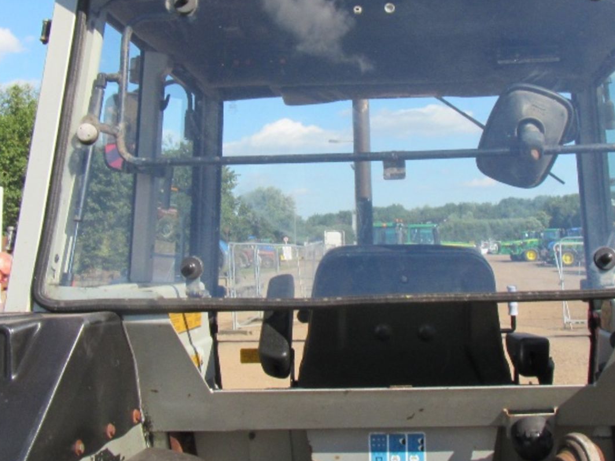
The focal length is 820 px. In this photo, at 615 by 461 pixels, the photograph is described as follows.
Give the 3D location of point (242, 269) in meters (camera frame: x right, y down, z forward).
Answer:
(-0.19, 0.11, 2.37)

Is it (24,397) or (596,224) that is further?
(596,224)

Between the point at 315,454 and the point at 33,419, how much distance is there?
2.73 feet

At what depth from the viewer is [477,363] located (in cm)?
274

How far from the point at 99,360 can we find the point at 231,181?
0.71 meters

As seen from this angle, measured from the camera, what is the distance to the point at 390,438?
2.20 meters

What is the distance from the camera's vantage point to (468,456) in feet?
7.19

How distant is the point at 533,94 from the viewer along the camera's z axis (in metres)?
2.27

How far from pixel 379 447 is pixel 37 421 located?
3.01 ft

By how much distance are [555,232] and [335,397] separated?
0.74 m

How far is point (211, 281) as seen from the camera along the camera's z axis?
2.31 metres

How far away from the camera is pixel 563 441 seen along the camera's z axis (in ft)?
5.76

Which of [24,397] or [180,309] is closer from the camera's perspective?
[24,397]

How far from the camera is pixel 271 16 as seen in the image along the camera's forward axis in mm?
2301

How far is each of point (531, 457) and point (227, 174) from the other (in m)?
1.15

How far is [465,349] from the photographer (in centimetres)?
275

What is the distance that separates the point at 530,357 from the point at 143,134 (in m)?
1.35

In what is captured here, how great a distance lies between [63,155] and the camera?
2.25 metres

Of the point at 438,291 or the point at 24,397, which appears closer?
the point at 24,397

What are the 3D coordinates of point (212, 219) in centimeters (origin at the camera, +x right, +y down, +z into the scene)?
(-28, -3, 243)

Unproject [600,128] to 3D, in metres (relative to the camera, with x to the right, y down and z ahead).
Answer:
(0.86, -0.30, 2.34)
